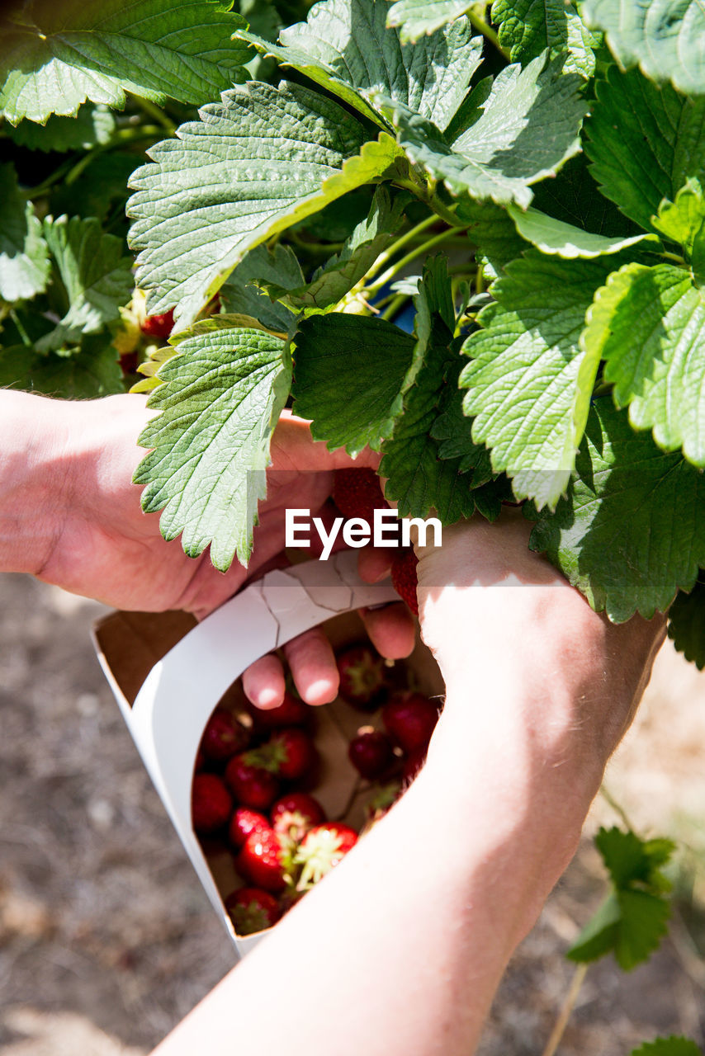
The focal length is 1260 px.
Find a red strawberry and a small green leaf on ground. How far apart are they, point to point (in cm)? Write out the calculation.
Red strawberry: at (323, 851), depth ≈ 73.3 cm
Small green leaf on ground: at (628, 901), depth ≈ 78.8 cm
Difference across the image ≈ 19.5 cm
Depth difference = 78.8 − 73.3 = 5.5 cm
Distance = √(difference across the image² + depth difference²) = √(19.5² + 5.5²) = 20.3 cm
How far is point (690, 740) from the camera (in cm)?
100.0
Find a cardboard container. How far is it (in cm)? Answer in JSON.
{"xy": [207, 671], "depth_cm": 65.6}
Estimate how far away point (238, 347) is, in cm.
53.0
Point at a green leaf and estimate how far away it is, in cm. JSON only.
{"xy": [242, 185], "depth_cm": 49.3}
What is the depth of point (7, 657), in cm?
106.7
